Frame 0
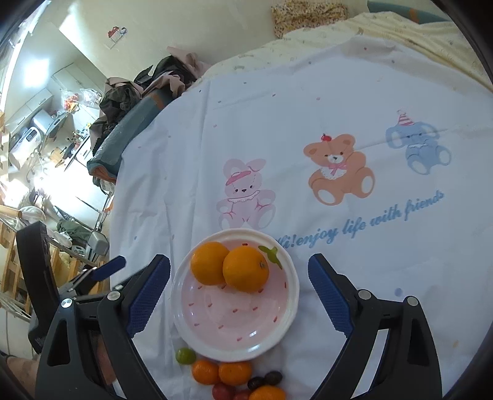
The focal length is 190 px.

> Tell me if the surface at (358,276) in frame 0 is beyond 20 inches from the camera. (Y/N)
N
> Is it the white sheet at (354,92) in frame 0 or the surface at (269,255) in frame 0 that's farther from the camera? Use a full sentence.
Ranking the white sheet at (354,92) in frame 0 and the surface at (269,255) in frame 0 by depth, the farther comes out as the white sheet at (354,92) in frame 0.
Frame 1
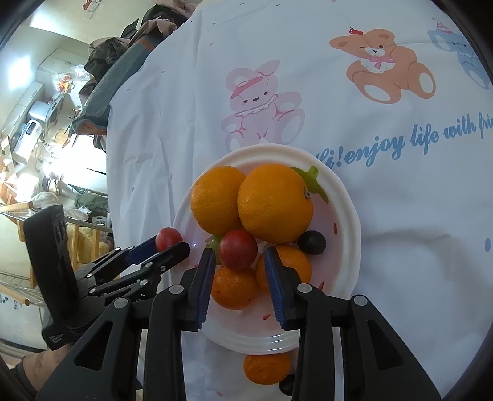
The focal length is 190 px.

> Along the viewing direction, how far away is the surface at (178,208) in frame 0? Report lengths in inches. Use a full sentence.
The surface at (178,208) in frame 0 has a depth from the camera of 15.5 inches.
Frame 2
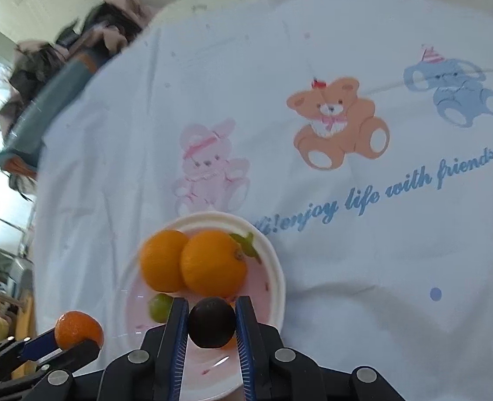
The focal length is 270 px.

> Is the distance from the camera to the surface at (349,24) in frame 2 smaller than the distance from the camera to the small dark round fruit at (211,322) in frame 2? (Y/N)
N
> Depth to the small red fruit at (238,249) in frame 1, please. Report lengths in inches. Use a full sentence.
The z-distance from the camera to the small red fruit at (238,249) in frame 1 is 5.5 inches.
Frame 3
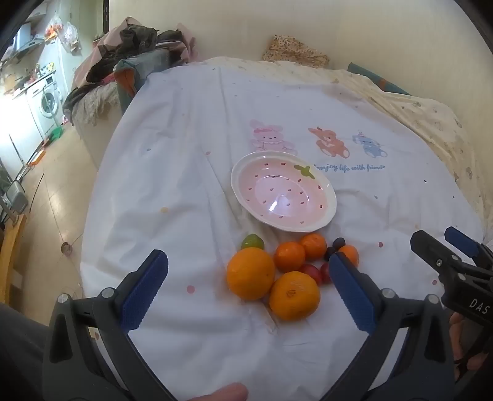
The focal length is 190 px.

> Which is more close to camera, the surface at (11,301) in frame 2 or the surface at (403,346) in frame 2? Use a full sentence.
Between the surface at (403,346) in frame 2 and the surface at (11,301) in frame 2, the nearer to the camera turns out to be the surface at (403,346) in frame 2.
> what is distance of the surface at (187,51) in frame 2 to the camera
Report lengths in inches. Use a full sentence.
The distance from the camera to the surface at (187,51) in frame 2 is 20.3 inches.
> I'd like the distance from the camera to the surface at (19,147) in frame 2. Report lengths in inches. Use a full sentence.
From where the picture was taken, the surface at (19,147) in frame 2 is about 15.3 inches away.
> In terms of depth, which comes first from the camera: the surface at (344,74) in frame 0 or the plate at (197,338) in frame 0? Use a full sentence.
Depth-wise, of the surface at (344,74) in frame 0 and the plate at (197,338) in frame 0, the nearer is the plate at (197,338) in frame 0.
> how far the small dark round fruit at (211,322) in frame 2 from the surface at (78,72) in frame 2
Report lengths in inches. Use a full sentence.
Taking depth into account, the small dark round fruit at (211,322) in frame 2 and the surface at (78,72) in frame 2 are 32.7 inches apart.
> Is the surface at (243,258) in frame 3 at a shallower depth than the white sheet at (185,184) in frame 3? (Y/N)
Y
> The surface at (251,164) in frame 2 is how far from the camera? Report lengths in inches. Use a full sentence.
The range from the camera to the surface at (251,164) in frame 2 is 12.1 inches.
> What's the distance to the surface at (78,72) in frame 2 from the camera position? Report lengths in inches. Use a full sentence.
The surface at (78,72) in frame 2 appears at a camera distance of 24.5 inches.
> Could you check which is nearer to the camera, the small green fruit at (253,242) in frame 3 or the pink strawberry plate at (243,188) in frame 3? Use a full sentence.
Out of the small green fruit at (253,242) in frame 3 and the pink strawberry plate at (243,188) in frame 3, closest to the camera is the small green fruit.
